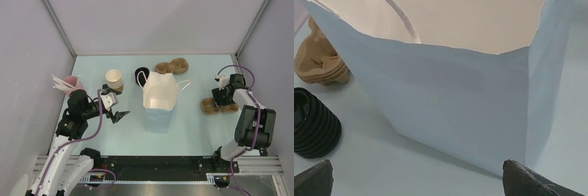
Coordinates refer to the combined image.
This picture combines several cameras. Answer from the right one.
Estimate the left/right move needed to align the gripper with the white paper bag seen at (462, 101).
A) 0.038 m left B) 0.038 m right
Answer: B
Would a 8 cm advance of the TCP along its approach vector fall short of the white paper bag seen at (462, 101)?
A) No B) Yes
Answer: B
